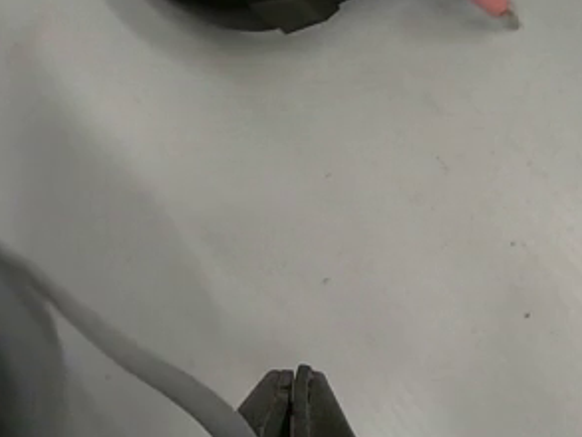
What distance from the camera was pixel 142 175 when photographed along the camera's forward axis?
333 mm

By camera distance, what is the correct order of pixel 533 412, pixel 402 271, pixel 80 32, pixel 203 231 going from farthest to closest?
pixel 80 32 → pixel 203 231 → pixel 402 271 → pixel 533 412

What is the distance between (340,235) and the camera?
1.001ft

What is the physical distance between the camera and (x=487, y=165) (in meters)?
0.292

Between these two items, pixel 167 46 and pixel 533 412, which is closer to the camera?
pixel 533 412

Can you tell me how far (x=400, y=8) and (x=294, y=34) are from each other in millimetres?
43

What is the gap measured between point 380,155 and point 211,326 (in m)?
0.096

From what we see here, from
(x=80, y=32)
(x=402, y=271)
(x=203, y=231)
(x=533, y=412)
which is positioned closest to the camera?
(x=533, y=412)

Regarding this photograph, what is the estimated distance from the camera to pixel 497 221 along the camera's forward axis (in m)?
0.289

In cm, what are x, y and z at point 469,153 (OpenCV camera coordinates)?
(6.8, -2.4, 29.5)

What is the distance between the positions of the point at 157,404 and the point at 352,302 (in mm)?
92

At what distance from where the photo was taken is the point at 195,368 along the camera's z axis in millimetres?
316

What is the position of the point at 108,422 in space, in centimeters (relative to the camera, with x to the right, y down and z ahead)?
(-7.7, 8.6, 32.4)

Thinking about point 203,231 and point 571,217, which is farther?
point 203,231

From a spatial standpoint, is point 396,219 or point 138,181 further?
point 138,181

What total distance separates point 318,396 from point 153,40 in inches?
9.69

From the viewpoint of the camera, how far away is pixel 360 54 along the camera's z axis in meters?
0.312

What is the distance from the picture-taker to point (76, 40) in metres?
0.350

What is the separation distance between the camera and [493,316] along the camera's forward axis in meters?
0.285

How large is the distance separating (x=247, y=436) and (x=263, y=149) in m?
0.224

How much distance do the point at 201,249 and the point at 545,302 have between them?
0.137 metres

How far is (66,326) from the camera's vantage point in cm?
33.4

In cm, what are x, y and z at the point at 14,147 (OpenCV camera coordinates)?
(-12.1, -3.0, 35.3)
